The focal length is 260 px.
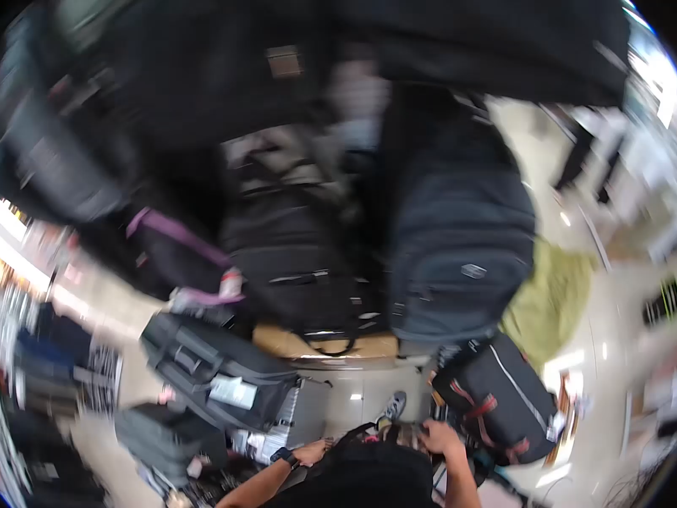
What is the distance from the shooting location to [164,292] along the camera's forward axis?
29.38 inches

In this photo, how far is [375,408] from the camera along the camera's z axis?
135.4cm

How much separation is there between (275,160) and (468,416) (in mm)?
861

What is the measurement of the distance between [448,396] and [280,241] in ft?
2.417

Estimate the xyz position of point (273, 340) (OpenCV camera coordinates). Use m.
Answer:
(-0.280, 0.379, 1.064)

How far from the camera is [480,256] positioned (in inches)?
14.42

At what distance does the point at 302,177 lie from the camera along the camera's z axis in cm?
46.5

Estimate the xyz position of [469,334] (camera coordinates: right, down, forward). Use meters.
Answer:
(0.370, 0.221, 0.637)

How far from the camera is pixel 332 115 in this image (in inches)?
19.83

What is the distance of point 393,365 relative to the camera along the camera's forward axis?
1.348 meters

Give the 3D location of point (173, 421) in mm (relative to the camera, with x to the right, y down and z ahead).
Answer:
(-575, 594, 637)

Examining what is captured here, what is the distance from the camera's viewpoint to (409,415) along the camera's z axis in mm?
1198

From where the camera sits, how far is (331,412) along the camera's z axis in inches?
50.56

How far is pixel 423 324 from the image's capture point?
24.53 inches
